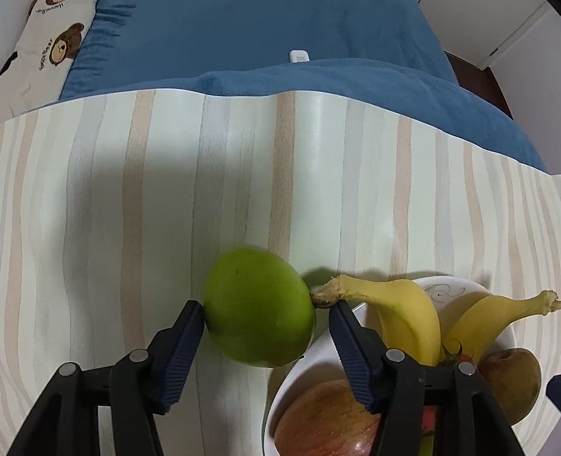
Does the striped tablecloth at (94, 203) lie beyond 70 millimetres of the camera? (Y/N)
Y.
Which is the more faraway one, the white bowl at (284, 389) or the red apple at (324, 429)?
The white bowl.
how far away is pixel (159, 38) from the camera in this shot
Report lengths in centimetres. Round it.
49 centimetres.
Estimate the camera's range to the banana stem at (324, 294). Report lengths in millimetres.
117 millimetres.
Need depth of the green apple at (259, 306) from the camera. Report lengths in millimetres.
103 millimetres.
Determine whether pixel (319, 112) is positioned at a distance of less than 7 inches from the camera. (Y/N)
Y.
